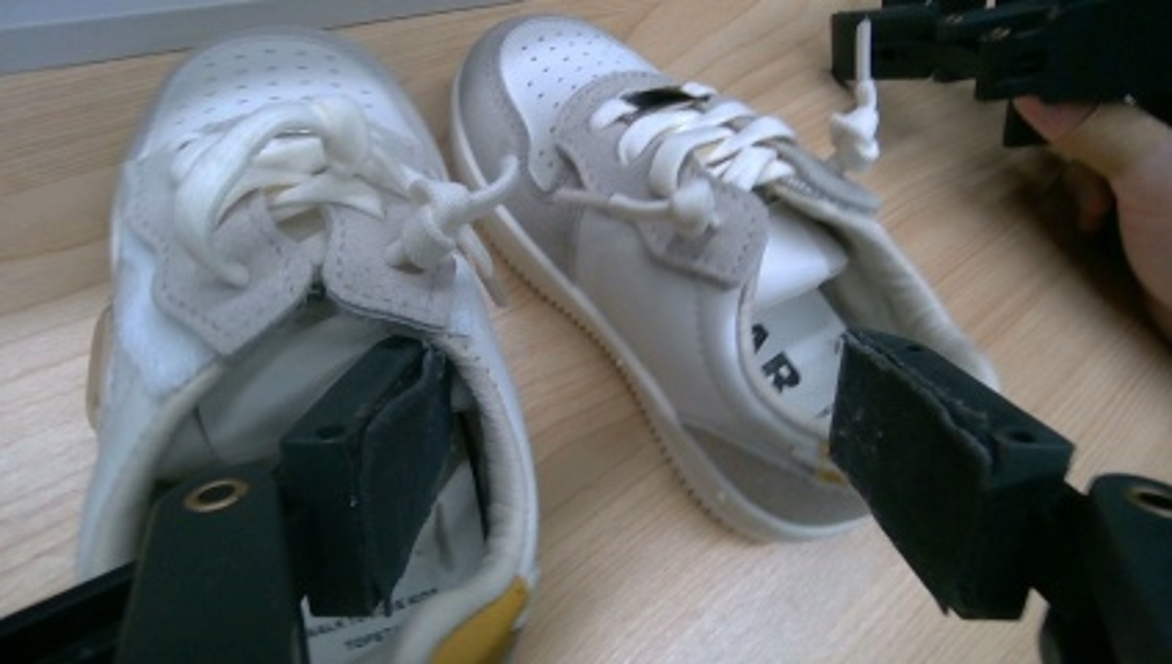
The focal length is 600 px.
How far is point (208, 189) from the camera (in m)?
0.08
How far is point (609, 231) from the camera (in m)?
0.13
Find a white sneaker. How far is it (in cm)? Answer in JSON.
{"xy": [706, 244], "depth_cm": 11.4}
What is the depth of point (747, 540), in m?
0.16
